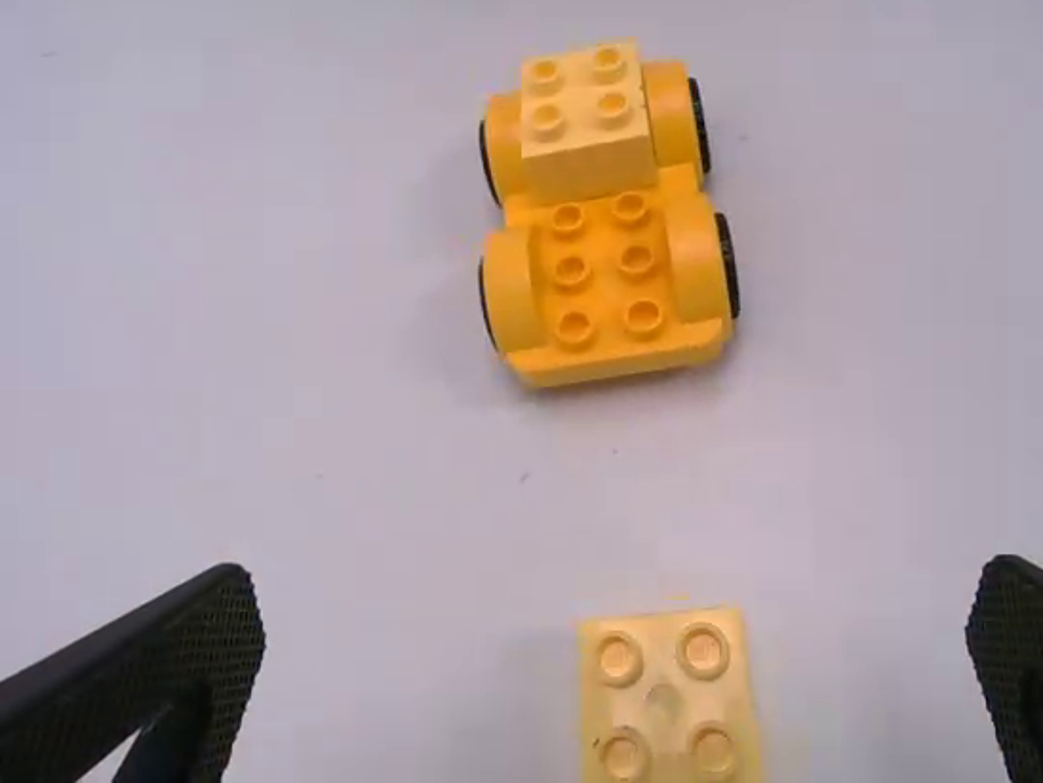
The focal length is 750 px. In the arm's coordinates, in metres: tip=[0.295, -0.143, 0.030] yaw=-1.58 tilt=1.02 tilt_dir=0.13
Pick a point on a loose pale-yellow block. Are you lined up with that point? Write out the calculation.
Loose pale-yellow block: pixel (665, 700)
Going straight down, the gripper lands at: (679, 656)
Offset right in the picture ≈ -0.003 m
Offset up in the picture ≈ -0.008 m
Picture right, in the arm's axes = (cos(yaw), sin(yaw)) = (cos(-1.58), sin(-1.58)) = (-0.009, -1.000)
Picture up, in the arm's axes = (-sin(yaw), cos(yaw)) = (1.000, -0.009)
Move = offset right * picture right + offset up * picture up = -0.003 * (-0.009, -1.000) + (-0.008) * (1.000, -0.009) = (-0.008, 0.003) m
Goal = tip + move = (0.295, -0.143) + (-0.008, 0.003) = (0.287, -0.140) m
Distance to move = sqrt((-0.008)^2 + 0.003^2) = 0.009 m
Lined up (within 0.02 m)? 0.009 < 0.02, so yes
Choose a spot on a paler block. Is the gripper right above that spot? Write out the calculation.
Paler block: pixel (589, 155)
Going straight down, the gripper lands at: (679, 656)
Offset right in the picture ≈ -0.013 m
Offset up in the picture ≈ 0.108 m
Picture right, in the arm's axes = (cos(yaw), sin(yaw)) = (cos(-1.58), sin(-1.58)) = (-0.009, -1.000)
Picture up, in the arm's axes = (-sin(yaw), cos(yaw)) = (1.000, -0.009)
Move = offset right * picture right + offset up * picture up = -0.013 * (-0.009, -1.000) + 0.108 * (1.000, -0.009) = (0.108, 0.012) m
Goal = tip + move = (0.295, -0.143) + (0.108, 0.012) = (0.403, -0.131) m
Distance to move = sqrt(0.108^2 + 0.012^2) = 0.109 m
Lined up (within 0.02 m)? 0.109 >= 0.02, so no
